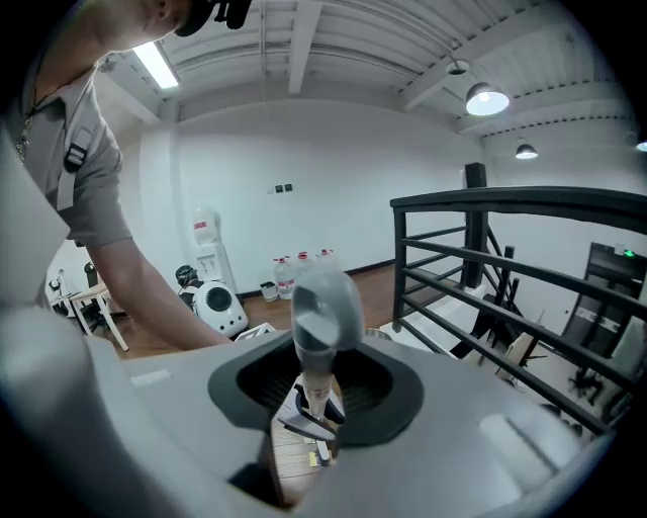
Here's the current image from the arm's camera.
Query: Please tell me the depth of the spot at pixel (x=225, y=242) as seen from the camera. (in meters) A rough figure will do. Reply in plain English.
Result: Along the camera's viewing axis, the spot at pixel (x=225, y=242) is 1.73 m out.
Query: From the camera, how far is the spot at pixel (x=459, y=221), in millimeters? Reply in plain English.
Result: The depth of the spot at pixel (x=459, y=221) is 2578 mm.
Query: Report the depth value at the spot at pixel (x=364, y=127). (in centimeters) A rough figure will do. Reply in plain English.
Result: The spot at pixel (x=364, y=127) is at a depth of 177 cm.
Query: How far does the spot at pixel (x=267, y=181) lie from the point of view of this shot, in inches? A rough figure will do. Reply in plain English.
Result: The spot at pixel (x=267, y=181) sits 67 in from the camera.
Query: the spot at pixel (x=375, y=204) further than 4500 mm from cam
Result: no
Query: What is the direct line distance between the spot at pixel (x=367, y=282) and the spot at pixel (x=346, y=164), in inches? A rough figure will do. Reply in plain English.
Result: The spot at pixel (x=346, y=164) lies at a distance from the spot at pixel (x=367, y=282) of about 63 in.
